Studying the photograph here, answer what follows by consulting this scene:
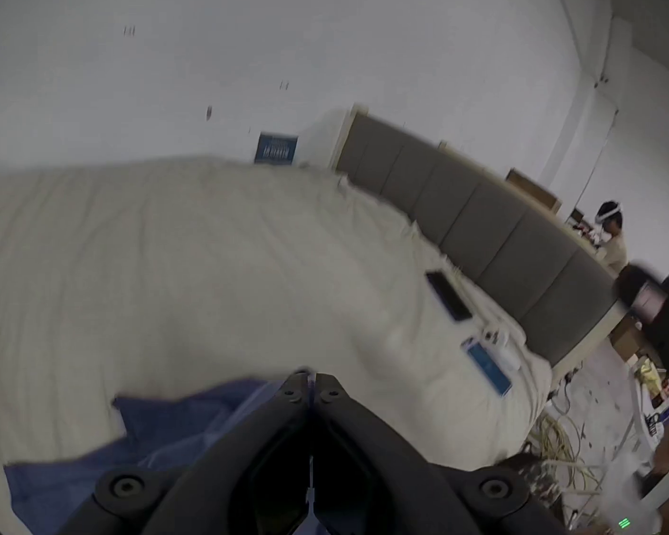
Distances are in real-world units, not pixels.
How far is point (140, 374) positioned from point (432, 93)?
1732mm

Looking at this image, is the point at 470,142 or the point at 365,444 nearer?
the point at 365,444

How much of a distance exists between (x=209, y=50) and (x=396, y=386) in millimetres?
1090

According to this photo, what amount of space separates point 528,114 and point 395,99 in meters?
1.972

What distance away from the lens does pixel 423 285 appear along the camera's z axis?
64.8cm

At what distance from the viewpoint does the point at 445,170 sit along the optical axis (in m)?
0.744

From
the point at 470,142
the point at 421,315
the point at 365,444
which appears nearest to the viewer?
the point at 365,444

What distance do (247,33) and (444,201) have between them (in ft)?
2.901

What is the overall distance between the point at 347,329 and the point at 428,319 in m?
0.206

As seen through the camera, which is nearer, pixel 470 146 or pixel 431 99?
pixel 431 99

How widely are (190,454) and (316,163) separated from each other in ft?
4.023

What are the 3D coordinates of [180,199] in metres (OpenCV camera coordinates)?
(-0.388, -0.171, 0.593)

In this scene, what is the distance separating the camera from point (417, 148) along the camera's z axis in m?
0.816

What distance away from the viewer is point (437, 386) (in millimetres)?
434

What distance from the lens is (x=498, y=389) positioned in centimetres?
46.7

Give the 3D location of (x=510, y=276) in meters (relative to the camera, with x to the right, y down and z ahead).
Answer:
(0.461, 0.027, 0.611)

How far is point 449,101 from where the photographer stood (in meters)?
1.385

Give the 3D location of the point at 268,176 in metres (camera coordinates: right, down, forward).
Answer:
(-0.226, -0.320, 0.884)

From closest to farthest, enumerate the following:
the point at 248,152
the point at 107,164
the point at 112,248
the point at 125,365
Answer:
the point at 125,365
the point at 112,248
the point at 107,164
the point at 248,152

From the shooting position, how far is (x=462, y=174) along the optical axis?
2.304 feet

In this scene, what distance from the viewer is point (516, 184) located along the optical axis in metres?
2.560

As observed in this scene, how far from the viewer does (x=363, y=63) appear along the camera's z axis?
3.191ft
